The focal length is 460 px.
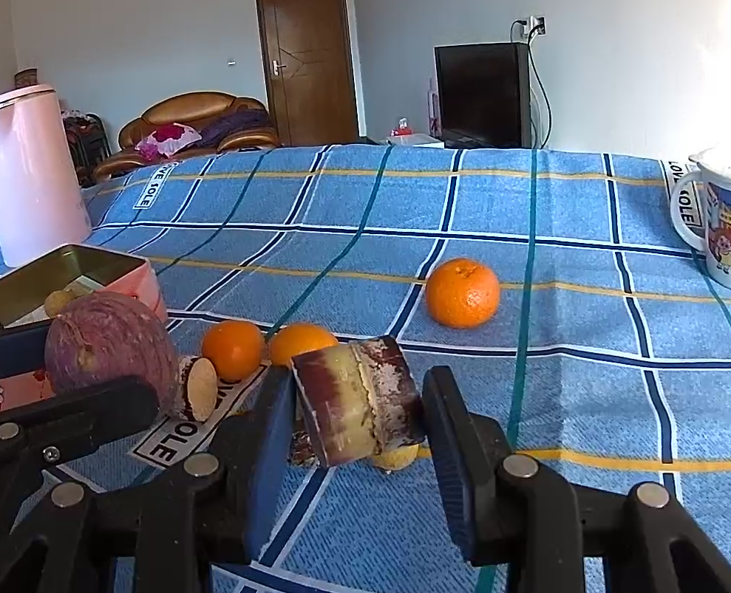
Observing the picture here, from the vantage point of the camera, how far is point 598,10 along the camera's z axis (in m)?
1.100

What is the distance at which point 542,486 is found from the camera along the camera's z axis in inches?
2.93

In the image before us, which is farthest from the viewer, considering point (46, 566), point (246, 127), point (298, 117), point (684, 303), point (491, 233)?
point (298, 117)

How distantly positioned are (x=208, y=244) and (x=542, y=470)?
16.42 inches

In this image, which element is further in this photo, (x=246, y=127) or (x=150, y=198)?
(x=246, y=127)

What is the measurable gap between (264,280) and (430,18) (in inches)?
102.96

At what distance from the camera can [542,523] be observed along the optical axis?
0.065 meters

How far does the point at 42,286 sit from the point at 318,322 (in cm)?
27.4

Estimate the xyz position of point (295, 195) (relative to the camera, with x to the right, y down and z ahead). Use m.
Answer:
(-0.075, -0.107, 0.471)

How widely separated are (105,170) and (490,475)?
12.470 ft

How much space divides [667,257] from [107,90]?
4635 millimetres

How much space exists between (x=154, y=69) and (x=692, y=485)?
15.163 feet

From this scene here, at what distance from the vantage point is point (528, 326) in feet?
0.880

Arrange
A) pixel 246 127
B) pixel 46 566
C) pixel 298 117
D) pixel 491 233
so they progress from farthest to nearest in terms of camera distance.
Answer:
pixel 298 117 > pixel 246 127 > pixel 491 233 > pixel 46 566

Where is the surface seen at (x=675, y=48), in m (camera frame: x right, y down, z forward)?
(0.844, -0.644, 0.873)

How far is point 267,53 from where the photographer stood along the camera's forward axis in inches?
152.87

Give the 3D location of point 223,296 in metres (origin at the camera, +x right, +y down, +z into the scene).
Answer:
(-0.109, 0.001, 0.339)

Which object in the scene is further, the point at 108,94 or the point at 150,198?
the point at 108,94

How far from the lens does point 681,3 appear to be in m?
0.781

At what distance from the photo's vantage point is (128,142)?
11.226 ft

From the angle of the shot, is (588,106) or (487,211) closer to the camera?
(487,211)

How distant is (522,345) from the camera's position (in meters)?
0.252

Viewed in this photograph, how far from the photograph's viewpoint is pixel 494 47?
1.491 metres
